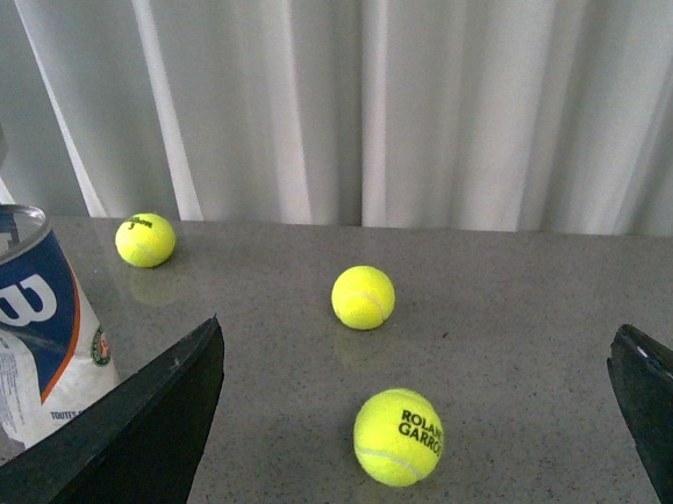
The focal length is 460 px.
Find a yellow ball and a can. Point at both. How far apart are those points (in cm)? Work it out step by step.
Yellow ball: at (398, 433), depth: about 32.5 cm
Can: at (57, 367), depth: about 27.9 cm
Difference across the image: about 21.8 cm
Depth difference = 32.5 - 27.9 = 4.6 cm
Distance = sqrt(difference across the image^2 + depth difference^2) = sqrt(21.8^2 + 4.6^2) = 22.3 cm
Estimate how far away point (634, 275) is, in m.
0.597
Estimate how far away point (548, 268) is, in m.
0.608
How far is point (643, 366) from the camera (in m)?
0.087
